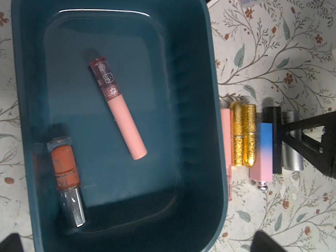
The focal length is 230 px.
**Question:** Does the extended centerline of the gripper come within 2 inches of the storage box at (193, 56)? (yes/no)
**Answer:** no

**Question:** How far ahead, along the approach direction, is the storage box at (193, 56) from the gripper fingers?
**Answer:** roughly 0.171 meters

